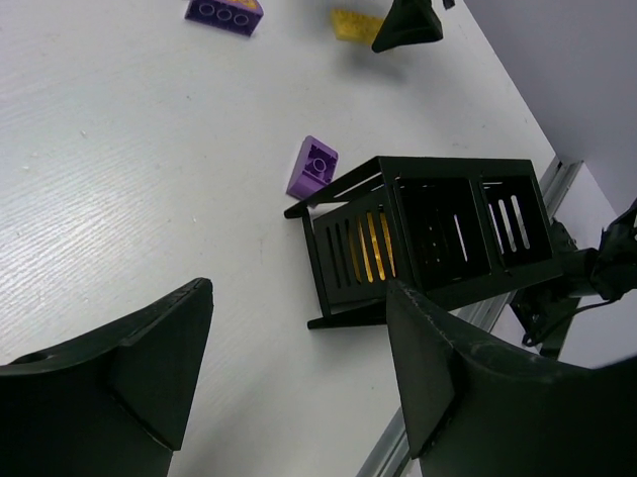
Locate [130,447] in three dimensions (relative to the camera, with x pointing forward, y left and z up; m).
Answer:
(0.083, 0.040, -0.045)

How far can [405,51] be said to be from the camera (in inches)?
20.34

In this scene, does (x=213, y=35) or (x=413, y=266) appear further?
(x=213, y=35)

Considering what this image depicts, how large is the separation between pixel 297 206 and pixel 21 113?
209 millimetres

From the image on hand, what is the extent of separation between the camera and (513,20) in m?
0.653

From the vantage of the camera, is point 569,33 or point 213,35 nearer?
point 213,35

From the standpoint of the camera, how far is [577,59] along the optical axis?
0.633 meters

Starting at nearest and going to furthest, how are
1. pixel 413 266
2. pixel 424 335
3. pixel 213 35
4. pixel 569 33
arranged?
pixel 424 335 → pixel 413 266 → pixel 213 35 → pixel 569 33

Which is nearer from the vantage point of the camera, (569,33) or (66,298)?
(66,298)

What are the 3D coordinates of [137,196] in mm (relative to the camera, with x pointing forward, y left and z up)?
(294, 136, 31)

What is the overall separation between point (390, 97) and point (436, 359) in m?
0.440

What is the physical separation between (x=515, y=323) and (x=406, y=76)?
0.342 m

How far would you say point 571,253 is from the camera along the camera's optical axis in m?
0.528

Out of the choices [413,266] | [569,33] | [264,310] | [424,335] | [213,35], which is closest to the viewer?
[424,335]

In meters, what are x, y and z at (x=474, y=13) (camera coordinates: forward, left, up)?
(0.676, -0.265, 0.382)

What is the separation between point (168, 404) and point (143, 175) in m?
0.235

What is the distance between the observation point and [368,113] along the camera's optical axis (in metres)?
0.450

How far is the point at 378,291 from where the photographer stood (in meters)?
0.280

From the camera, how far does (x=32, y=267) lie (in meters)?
0.248

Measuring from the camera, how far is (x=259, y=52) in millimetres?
387

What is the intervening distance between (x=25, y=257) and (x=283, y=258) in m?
0.186

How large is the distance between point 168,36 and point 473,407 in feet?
1.218

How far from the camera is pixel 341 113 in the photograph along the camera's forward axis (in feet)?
1.401
